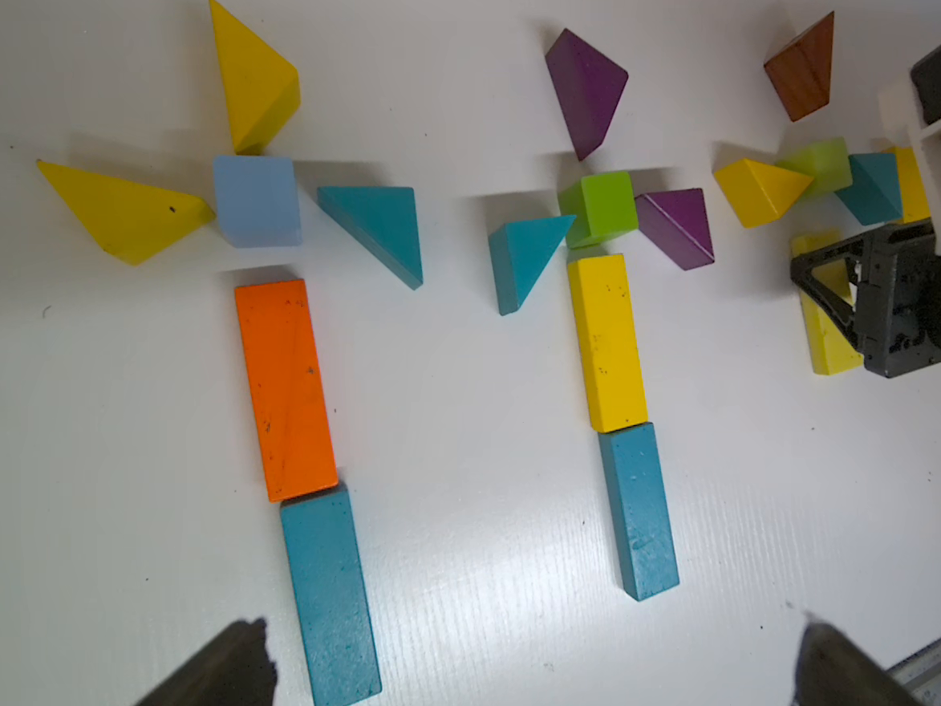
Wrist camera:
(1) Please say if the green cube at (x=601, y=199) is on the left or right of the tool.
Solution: right
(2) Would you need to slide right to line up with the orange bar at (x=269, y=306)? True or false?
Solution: false
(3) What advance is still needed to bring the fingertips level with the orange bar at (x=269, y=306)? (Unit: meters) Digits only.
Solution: 0.16
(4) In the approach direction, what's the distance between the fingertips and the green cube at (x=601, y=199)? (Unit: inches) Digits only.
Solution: 9
